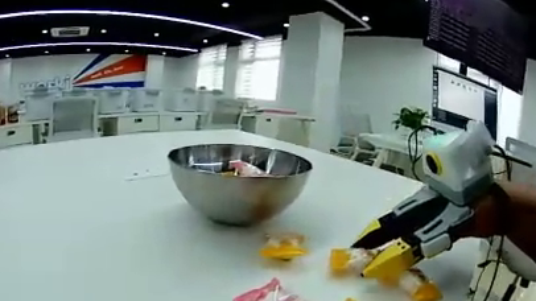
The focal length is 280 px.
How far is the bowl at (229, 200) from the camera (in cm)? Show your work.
Actual size ~ 15.6 cm
Edges: (176, 184), (304, 184)
Size in pixels = 304 - 176 = 128 px
Distance from the camera = focal length * actual size / size in pixels = 280 * 15.6 / 128 = 34.1 cm
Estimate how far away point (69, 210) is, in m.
0.357
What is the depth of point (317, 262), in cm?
31.4
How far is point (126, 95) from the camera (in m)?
2.131
